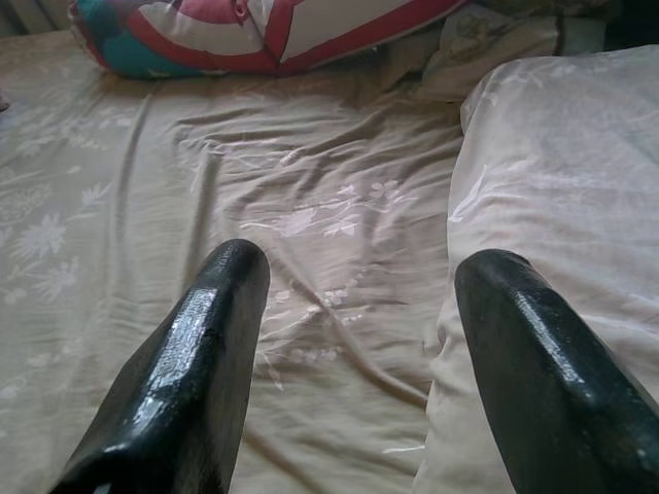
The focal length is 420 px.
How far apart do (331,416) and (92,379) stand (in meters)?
0.266

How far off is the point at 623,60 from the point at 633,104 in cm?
11.8

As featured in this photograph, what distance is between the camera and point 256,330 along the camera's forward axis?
0.099 m

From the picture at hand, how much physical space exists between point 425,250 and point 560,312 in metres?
0.445

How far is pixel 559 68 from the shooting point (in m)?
0.525

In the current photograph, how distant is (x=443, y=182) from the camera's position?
580 millimetres

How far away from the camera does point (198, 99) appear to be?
829mm

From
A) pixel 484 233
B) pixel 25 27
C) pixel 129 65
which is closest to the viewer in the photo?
pixel 484 233

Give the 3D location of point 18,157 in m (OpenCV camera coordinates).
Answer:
(-0.606, -0.175, 0.780)

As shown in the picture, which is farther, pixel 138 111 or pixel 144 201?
pixel 138 111

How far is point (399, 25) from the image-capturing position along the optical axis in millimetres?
673

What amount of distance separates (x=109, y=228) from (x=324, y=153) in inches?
13.69

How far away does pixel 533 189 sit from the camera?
39.8 cm

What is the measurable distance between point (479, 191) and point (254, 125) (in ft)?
1.473

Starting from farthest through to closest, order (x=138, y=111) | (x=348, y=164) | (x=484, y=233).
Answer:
(x=138, y=111) → (x=348, y=164) → (x=484, y=233)

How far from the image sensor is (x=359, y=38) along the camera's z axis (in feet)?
2.337

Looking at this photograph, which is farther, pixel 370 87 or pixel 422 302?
pixel 370 87

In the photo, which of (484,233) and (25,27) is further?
(25,27)

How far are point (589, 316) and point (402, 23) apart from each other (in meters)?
0.571

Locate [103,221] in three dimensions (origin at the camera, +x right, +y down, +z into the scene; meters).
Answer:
(-0.349, -0.041, 0.619)

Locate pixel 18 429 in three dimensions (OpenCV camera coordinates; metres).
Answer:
(-0.324, 0.187, 0.418)

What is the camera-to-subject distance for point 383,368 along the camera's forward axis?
40.7cm

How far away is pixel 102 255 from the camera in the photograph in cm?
57.0
